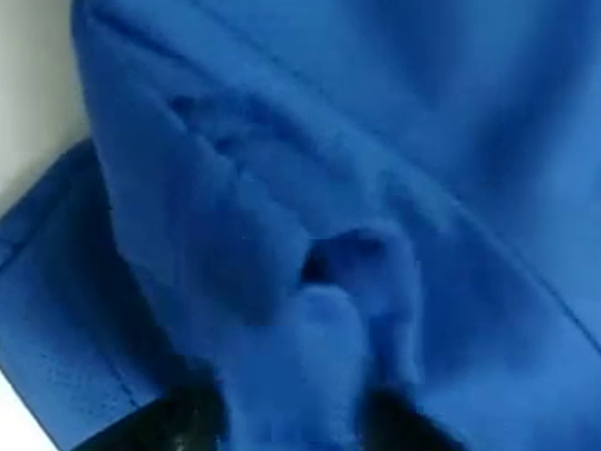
The point at (542, 96) appears at a camera distance of 115 millimeters.
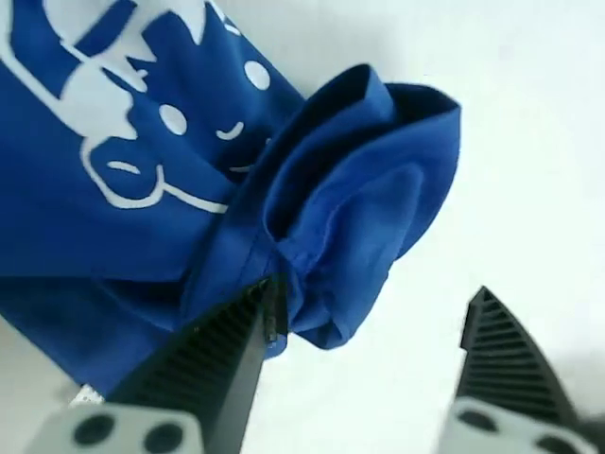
The point at (573, 367) appears at a camera distance of 205 millimeters.
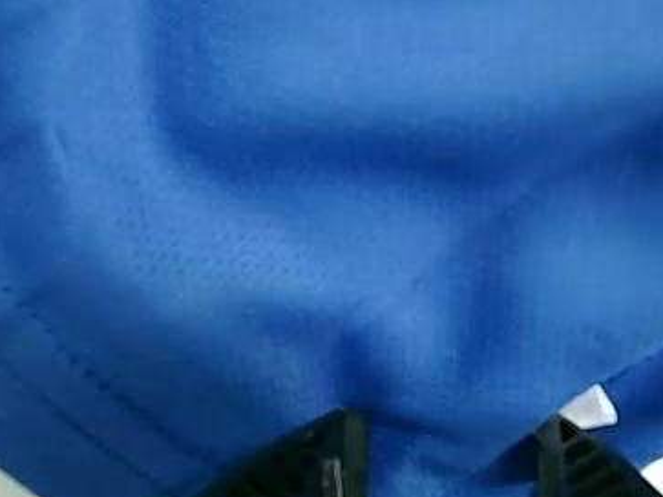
The point at (408, 289) appears at a camera distance of 124 millimeters.
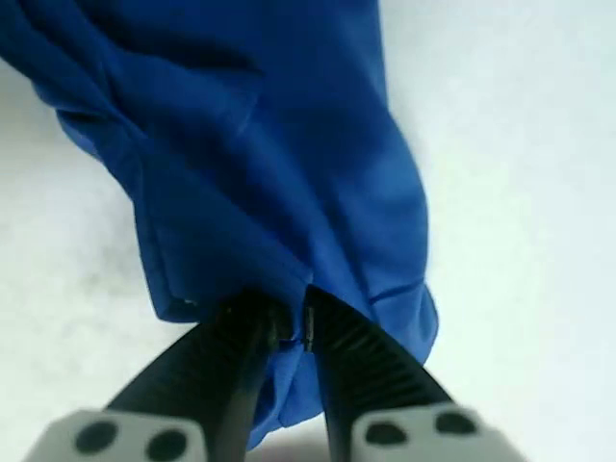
The point at (122, 323) appears at a camera distance of 172 millimeters.
